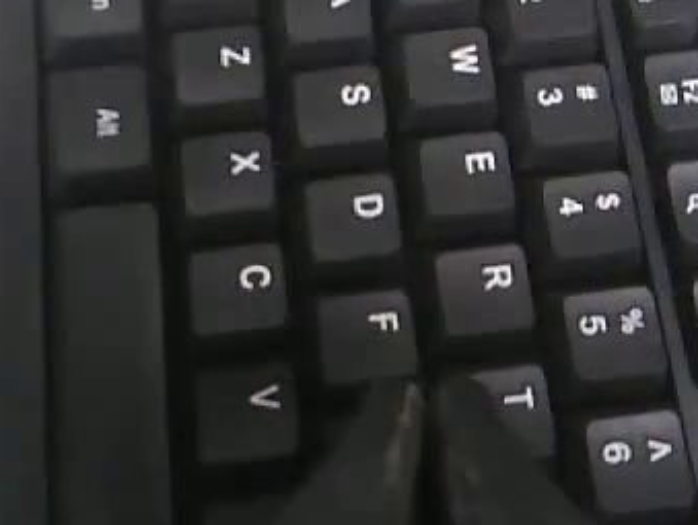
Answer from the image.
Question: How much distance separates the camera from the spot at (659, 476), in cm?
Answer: It's 14.9 centimeters away.

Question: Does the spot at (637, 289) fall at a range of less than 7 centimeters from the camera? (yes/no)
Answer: no

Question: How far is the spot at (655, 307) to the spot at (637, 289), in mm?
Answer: Straight line: 4 millimeters.

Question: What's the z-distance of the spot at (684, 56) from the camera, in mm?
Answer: Its depth is about 166 millimeters.

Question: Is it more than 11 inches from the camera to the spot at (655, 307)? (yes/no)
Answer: no

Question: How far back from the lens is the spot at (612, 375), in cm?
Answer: Close to 15.3 centimeters.

